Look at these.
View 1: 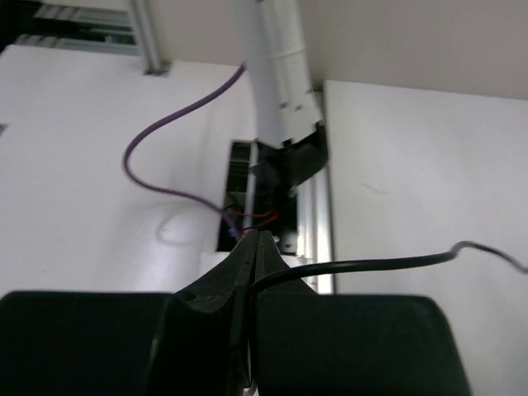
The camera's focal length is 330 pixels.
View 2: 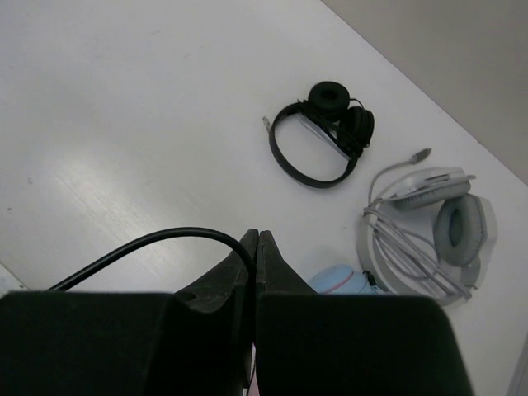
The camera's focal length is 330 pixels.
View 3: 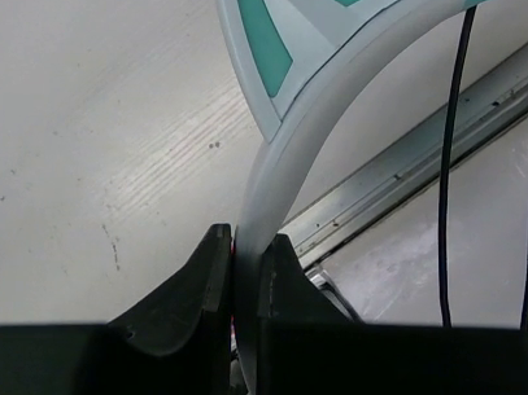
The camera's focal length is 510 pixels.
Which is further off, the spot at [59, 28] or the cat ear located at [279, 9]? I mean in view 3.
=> the spot at [59, 28]
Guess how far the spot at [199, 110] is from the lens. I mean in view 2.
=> roughly 500 mm
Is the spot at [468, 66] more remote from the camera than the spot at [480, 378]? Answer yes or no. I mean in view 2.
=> yes
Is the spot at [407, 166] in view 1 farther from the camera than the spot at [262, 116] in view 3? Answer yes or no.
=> yes
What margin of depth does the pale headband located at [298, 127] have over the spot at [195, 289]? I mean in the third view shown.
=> roughly 20 mm
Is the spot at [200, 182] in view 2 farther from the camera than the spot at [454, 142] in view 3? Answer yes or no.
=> yes
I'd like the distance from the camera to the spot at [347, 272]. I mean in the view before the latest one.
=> roughly 405 mm
